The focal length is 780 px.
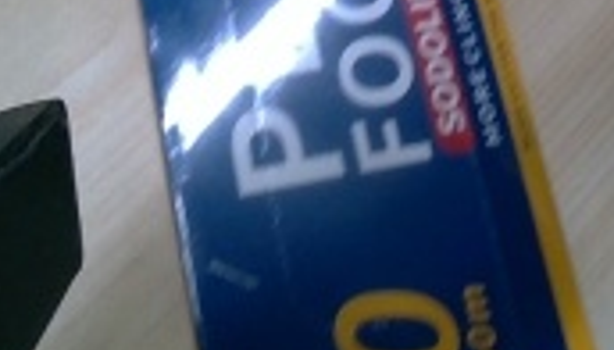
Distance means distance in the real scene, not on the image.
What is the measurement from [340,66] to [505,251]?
33 mm

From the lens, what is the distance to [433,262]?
0.10 m

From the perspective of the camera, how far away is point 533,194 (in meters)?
0.11

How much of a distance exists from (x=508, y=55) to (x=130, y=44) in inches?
3.04

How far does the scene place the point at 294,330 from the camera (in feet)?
0.32

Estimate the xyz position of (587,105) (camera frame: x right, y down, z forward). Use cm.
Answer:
(6.2, -1.6, 16.9)

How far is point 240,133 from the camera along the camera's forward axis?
0.10 metres

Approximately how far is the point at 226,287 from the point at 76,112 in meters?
0.07

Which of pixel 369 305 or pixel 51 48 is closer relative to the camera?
pixel 369 305

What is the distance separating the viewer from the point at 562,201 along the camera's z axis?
165 mm

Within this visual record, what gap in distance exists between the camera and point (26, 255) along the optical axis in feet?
0.28

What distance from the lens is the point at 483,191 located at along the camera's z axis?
10.4cm

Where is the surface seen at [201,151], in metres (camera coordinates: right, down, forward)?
(-0.013, -0.003, 0.099)

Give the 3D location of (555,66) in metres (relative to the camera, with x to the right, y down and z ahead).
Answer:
(0.055, -0.024, 0.169)

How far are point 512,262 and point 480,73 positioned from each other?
26 mm

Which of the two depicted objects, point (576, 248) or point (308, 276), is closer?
point (308, 276)

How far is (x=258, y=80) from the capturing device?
101 mm

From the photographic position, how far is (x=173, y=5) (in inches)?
3.98
